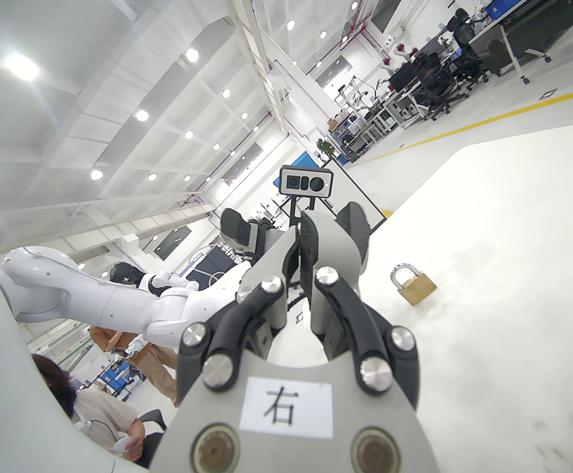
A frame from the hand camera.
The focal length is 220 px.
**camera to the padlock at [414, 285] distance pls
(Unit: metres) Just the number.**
0.30

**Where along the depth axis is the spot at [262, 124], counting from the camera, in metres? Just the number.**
6.14

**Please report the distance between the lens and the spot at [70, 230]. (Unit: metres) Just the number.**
3.94

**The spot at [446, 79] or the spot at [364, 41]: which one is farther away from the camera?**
spot at [364, 41]

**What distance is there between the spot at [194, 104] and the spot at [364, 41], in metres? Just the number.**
5.12

